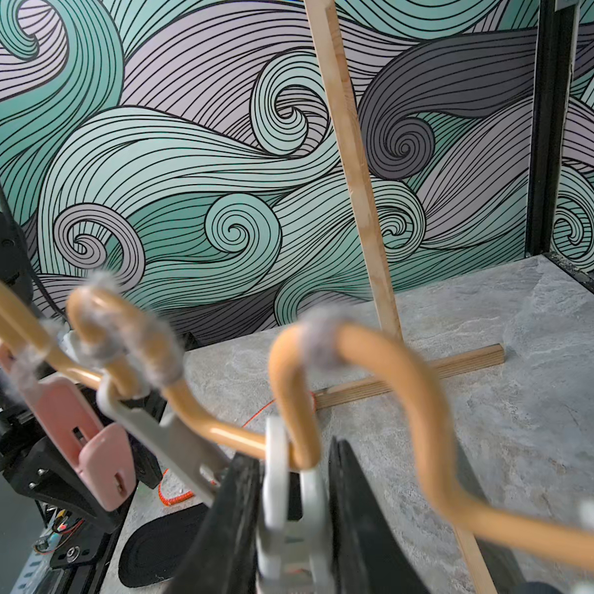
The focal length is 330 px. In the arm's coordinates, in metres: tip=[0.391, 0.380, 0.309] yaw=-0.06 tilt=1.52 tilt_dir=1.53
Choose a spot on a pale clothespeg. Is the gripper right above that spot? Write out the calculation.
Pale clothespeg: at (281, 520)
Going straight down, the gripper lands at: (290, 484)
Offset right in the picture ≈ 0.002 m
Offset up in the picture ≈ -0.016 m
Picture right, in the arm's axes = (cos(yaw), sin(yaw)) = (cos(-0.06), sin(-0.06)) = (0.998, -0.060)
Picture up, in the arm's axes = (-sin(yaw), cos(yaw)) = (0.060, 0.998)
Move = offset right * picture right + offset up * picture up = 0.002 * (0.998, -0.060) + (-0.016) * (0.060, 0.998) = (0.001, -0.016) m
Target = tip + move = (0.391, 0.380) + (0.001, -0.016) = (0.392, 0.364) m
Distance to move = sqrt(0.001^2 + (-0.016)^2) = 0.016 m
Lined up (within 0.02 m)? 0.016 < 0.02, so yes
